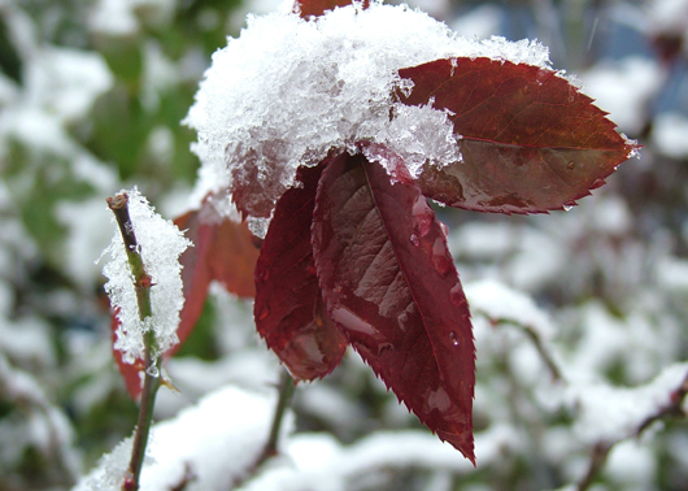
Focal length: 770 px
Input: Is the red leaf at (396, 292) more remote from the camera than the twig at (535, 343)?
[1] No [2] Yes
Output: 1
Input: Give the 3D distance separating the red leaf at (396, 292) and the twig at (535, 343).
[1] 49 mm [2] 19 mm [3] 80 mm [4] 30 mm
Output: 3
Input: How distant is the spot at pixel (447, 324) from the plant stem at (278, 415)?
[1] 95 mm [2] 155 mm [3] 36 mm [4] 59 mm
Output: 4
Input: At what distance from the camera does the plant stem at (278, 415) appear?
[1] 303 mm [2] 155 mm
Output: 2
